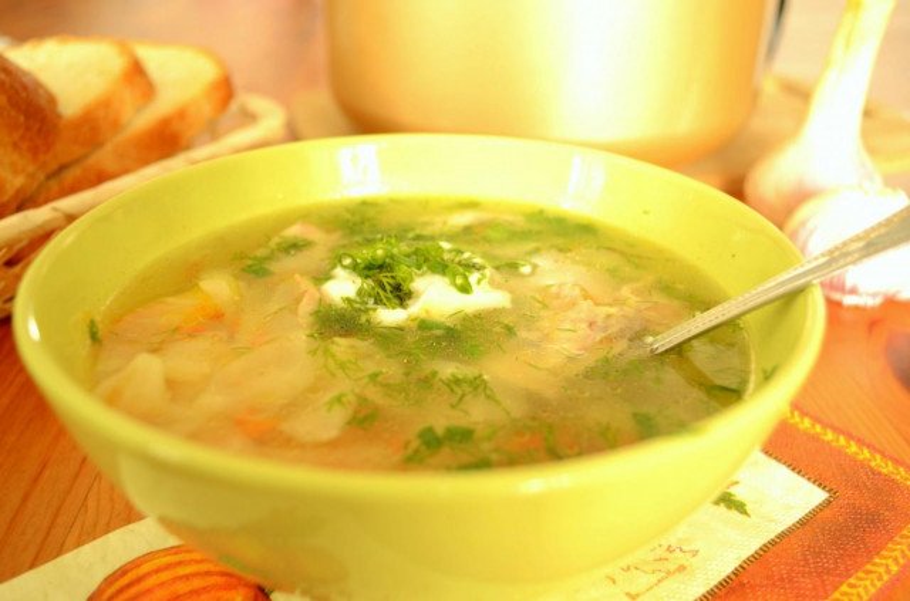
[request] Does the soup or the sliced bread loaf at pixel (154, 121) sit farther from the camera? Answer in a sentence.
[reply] Between the soup and the sliced bread loaf at pixel (154, 121), the greater distance from the camera belongs to the sliced bread loaf.
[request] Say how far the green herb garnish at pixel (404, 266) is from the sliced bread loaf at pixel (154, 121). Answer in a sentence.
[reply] The green herb garnish at pixel (404, 266) and the sliced bread loaf at pixel (154, 121) sit about 18.2 centimetres from each other.
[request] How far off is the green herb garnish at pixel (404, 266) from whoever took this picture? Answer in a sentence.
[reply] The green herb garnish at pixel (404, 266) sits 30.9 centimetres from the camera.
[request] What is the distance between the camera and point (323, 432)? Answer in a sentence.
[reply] Along the camera's viewing axis, point (323, 432) is 25.9 centimetres out.
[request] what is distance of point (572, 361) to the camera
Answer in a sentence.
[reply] The camera depth at point (572, 361) is 28.7 centimetres.
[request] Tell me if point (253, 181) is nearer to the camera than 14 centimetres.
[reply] no
